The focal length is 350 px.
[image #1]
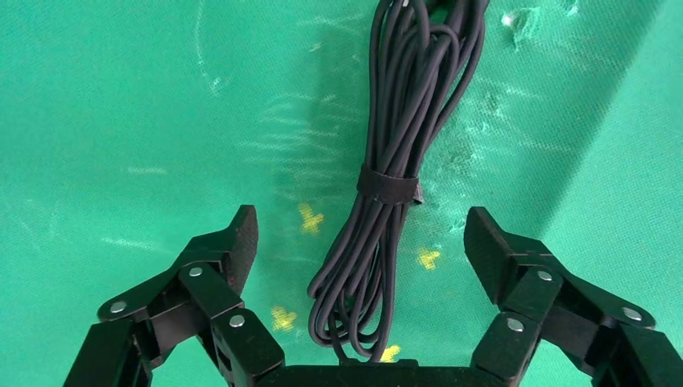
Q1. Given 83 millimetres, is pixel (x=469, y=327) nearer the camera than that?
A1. no

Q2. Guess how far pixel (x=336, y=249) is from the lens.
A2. 162 millimetres

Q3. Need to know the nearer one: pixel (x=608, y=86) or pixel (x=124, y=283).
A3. pixel (x=608, y=86)

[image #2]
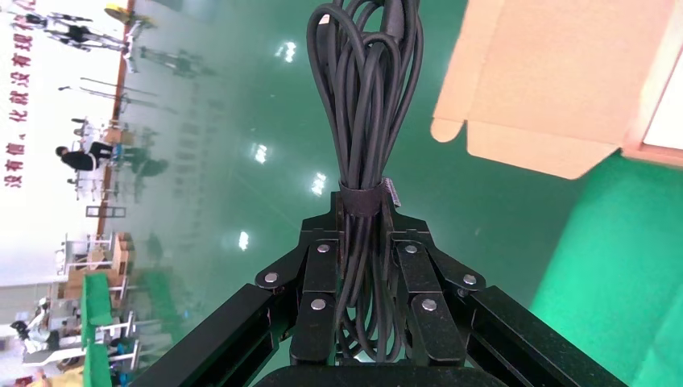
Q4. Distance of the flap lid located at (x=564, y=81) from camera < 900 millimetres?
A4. yes

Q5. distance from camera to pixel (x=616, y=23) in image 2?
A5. 373 millimetres

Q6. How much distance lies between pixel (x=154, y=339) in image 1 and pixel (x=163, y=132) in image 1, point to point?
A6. 104 millimetres

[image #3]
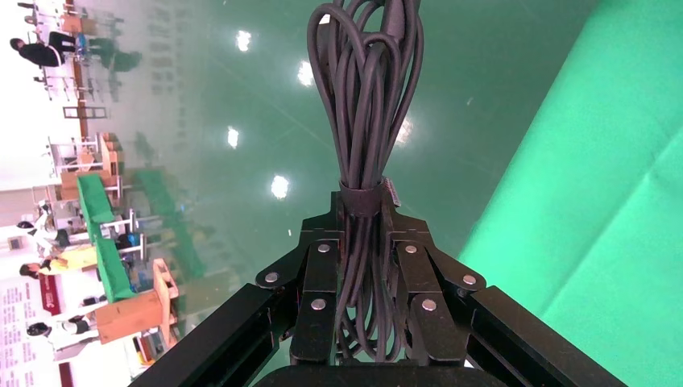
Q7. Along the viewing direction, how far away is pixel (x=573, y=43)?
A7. 347 millimetres

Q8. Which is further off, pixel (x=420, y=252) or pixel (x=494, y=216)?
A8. pixel (x=494, y=216)

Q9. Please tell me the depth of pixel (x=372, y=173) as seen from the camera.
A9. 144 millimetres

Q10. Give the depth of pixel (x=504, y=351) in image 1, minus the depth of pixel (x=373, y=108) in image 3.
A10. -56 millimetres

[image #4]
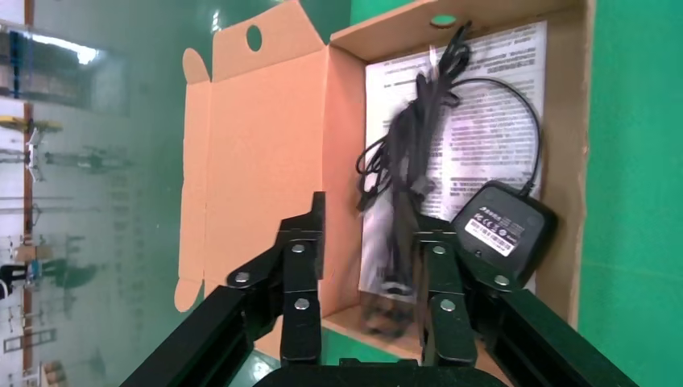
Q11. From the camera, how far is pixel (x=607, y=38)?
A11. 191 millimetres

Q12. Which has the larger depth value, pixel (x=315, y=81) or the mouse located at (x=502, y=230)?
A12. pixel (x=315, y=81)

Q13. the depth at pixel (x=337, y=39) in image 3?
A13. 129 millimetres

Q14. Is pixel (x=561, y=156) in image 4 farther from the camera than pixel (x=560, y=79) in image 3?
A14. no

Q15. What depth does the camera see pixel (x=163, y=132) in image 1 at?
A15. 167 millimetres

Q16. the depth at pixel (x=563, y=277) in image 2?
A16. 413 millimetres

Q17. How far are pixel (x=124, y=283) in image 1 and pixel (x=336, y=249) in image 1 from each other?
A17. 121 millimetres

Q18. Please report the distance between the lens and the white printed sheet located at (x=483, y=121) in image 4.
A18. 234 millimetres

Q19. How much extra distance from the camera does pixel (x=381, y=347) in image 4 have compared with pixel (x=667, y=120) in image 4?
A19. 74 millimetres

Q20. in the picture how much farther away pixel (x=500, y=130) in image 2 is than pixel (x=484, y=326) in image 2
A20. 370 millimetres

